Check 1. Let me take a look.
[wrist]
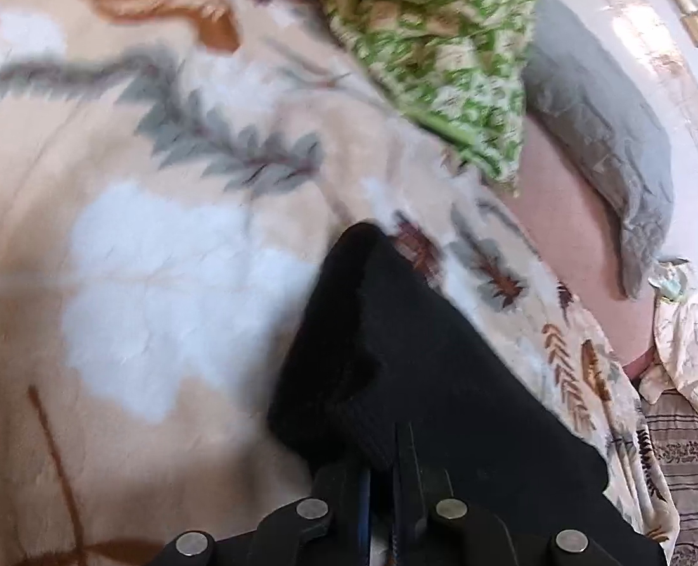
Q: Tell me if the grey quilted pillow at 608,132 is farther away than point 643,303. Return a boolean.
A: False
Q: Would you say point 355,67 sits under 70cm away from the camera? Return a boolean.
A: True
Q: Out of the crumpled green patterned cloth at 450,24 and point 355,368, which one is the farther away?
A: crumpled green patterned cloth at 450,24
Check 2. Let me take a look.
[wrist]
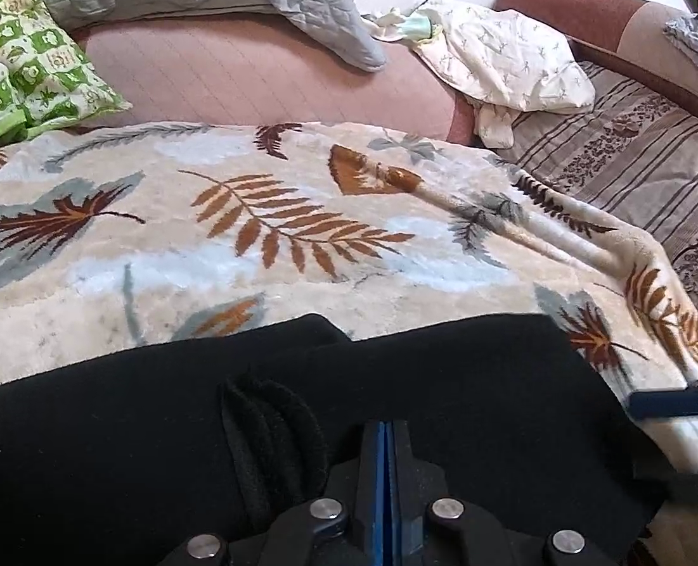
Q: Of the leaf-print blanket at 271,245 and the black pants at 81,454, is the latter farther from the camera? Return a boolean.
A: False
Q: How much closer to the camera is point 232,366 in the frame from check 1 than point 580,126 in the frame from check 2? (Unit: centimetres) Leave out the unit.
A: 45.1
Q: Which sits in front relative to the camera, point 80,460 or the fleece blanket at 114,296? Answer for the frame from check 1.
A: point 80,460
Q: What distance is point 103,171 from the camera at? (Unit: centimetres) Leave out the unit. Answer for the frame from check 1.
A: 12.1
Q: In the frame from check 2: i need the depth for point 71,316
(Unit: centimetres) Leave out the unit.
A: 13.8
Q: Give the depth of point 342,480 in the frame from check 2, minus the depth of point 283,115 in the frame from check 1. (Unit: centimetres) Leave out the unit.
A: -12.0
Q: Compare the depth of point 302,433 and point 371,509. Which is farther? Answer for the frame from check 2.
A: point 302,433
